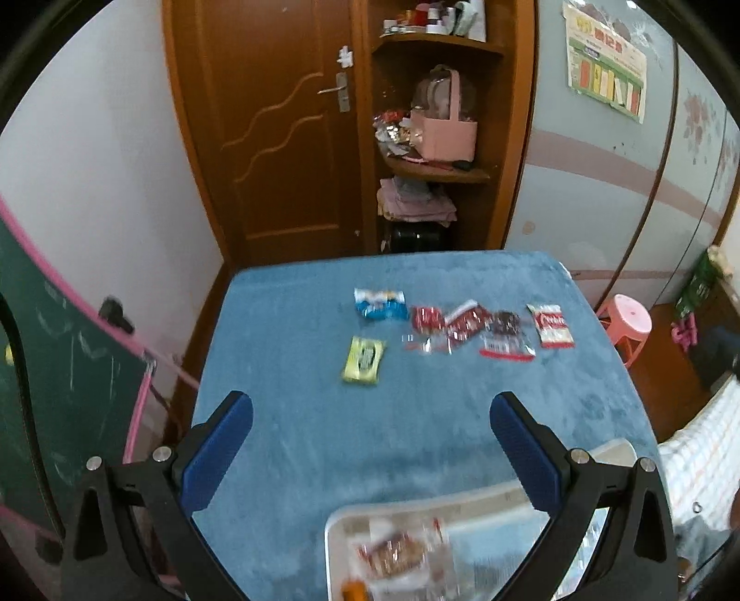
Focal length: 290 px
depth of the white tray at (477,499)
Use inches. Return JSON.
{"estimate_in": 7.0}
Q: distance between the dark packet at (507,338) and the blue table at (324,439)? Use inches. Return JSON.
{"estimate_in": 11.2}
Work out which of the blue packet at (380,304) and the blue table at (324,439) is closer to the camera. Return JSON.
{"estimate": "blue table"}
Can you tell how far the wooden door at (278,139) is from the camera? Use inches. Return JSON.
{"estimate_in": 42.5}
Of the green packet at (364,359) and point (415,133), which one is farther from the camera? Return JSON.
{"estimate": "point (415,133)"}
